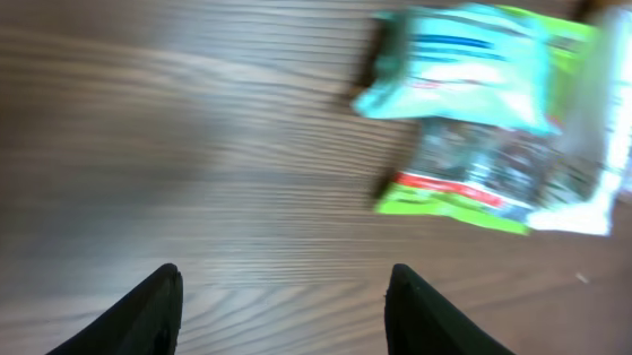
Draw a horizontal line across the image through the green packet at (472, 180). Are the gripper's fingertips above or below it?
Below
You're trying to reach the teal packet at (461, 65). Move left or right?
Right
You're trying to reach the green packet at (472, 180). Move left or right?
Right
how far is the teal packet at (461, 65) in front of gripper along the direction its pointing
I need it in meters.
Approx. 0.15 m
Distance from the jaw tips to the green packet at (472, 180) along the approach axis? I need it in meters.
Approx. 0.17 m
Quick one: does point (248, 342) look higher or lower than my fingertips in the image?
Lower
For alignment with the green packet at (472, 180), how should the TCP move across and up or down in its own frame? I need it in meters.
0.15 m to the right and 0.07 m down
